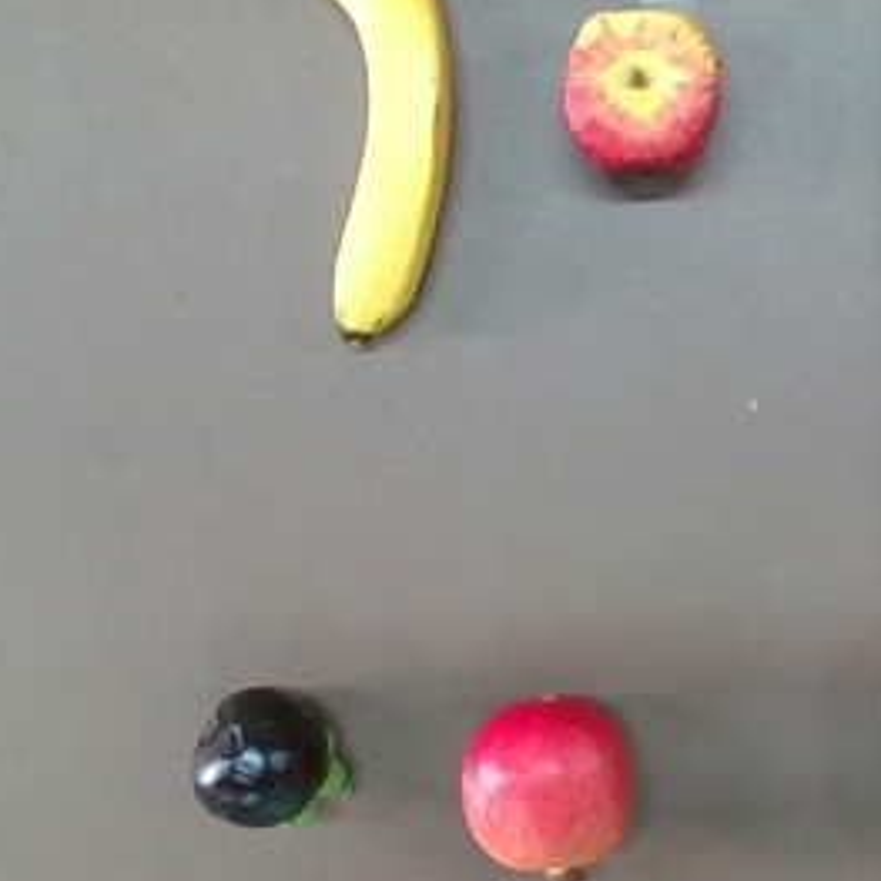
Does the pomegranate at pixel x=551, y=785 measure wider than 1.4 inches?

Yes.

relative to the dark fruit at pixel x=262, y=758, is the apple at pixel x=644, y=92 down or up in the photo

up

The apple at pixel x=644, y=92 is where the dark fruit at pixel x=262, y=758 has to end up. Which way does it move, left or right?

right

